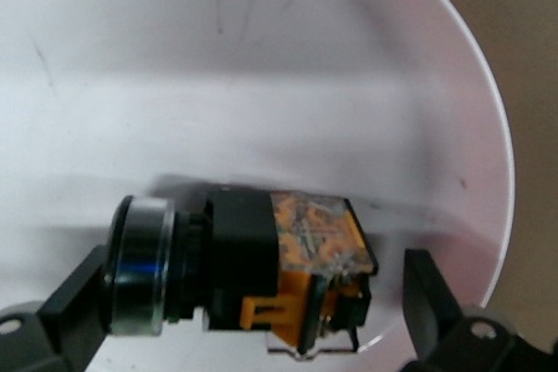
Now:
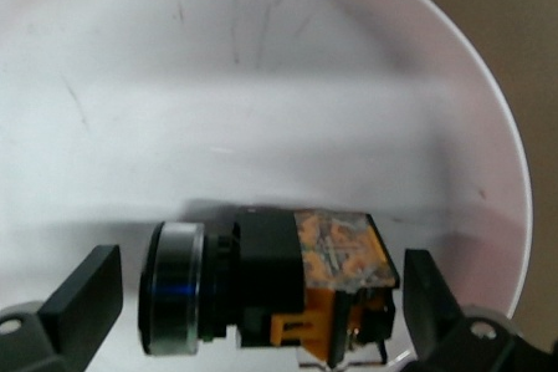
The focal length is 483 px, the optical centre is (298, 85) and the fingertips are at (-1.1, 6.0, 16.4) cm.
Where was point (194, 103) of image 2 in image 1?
[172, 74]
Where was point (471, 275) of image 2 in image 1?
[447, 266]
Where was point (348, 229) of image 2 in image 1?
[325, 213]
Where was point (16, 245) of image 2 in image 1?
out of view
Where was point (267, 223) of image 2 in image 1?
[242, 202]
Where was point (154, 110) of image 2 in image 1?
[128, 77]
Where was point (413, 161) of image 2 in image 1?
[397, 151]
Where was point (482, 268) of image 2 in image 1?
[458, 259]
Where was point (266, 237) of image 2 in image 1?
[240, 217]
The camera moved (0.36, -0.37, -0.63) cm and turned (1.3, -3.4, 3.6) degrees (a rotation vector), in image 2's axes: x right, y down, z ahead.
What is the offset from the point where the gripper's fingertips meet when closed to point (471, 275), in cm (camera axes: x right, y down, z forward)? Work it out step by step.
Same point in image 1: (447, 266)
Lens distortion: small
Corrected for the turn = (447, 266) rotated by (-1.3, 3.4, -3.6) degrees = (492, 272)
Parallax in x = 492 − 471 = 21 px
Pixels from centre = 492 − 298 = 194 px
Depth = (focal length × move right − pixels from centre × move ahead) ÷ parallax = (483 × 0.36 − 194 × (-0.63)) ÷ 21 = (173.88 − (-122.22)) ÷ 21 = 296.1 ÷ 21 = 14.1 cm
Right of the camera = (x − centre x) × depth ÷ focal length = (471 − 298) × 14.1 ÷ 483 = 5.1 cm
Down from the camera = (y − centre y) × depth ÷ focal length = (275 − 85) × 14.1 ÷ 483 = 5.5 cm
From the fingertips = (right, down, depth) − fingertips = (5.1, 5.5, 14.1) − (-1.1, 6.0, 16.4) = (6.2, -0.5, -2.3) cm
If I closed now, would that point be between the fingertips? no
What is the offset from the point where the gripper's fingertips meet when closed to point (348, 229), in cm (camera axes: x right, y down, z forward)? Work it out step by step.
Same point in image 1: (325, 213)
Lens distortion: small
Corrected for the turn = (325, 213) rotated by (-1.3, 3.4, -3.6) degrees = (363, 223)
Parallax in x = 363 − 348 = 15 px
Pixels from centre = 363 − 298 = 65 px
Depth = (focal length × move right − pixels from centre × move ahead) ÷ parallax = (483 × 0.36 − 65 × (-0.63)) ÷ 15 = (173.88 − (-40.95)) ÷ 15 = 214.83 ÷ 15 = 14.3 cm
Right of the camera = (x − centre x) × depth ÷ focal length = (348 − 298) × 14.3 ÷ 483 = 1.5 cm
Down from the camera = (y − centre y) × depth ÷ focal length = (229 − 85) × 14.3 ÷ 483 = 4.3 cm
From the fingertips = (right, down, depth) − fingertips = (1.5, 4.3, 14.3) − (-1.1, 6.0, 16.4) = (2.6, -1.7, -2.1) cm
If I closed now, would that point be between the fingertips? no
